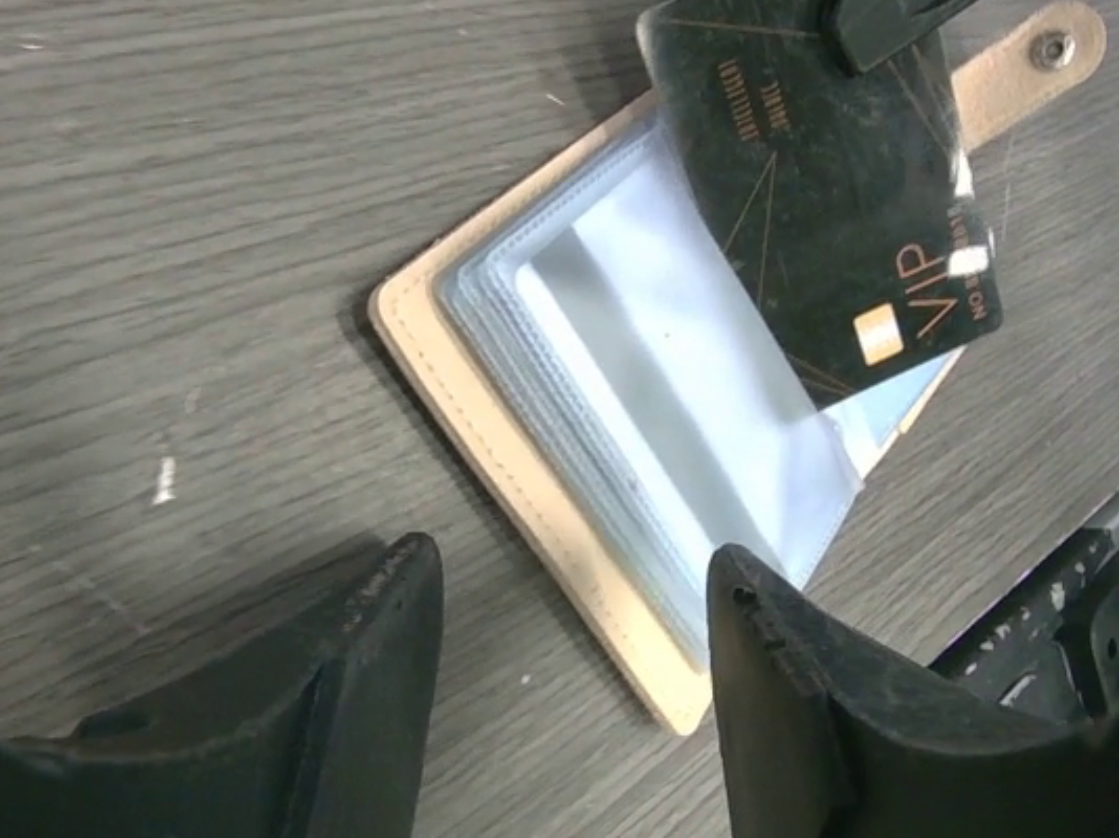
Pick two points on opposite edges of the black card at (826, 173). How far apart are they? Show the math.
True span: about 5.2 cm
Endpoints: (705, 217), (956, 127)
Span in pixels = sqrt((956 - 705)^2 + (217 - 127)^2) = 267 px
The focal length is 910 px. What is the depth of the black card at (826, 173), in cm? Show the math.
Depth = focal length * true span / span in pixels = 910 * 5.2 / 267 = 17.7 cm
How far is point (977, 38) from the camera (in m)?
0.26
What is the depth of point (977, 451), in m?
0.26
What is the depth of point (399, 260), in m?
0.15
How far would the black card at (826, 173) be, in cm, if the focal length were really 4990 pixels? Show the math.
Depth = focal length * true span / span in pixels = 4990 * 5.2 / 267 = 97.2 cm
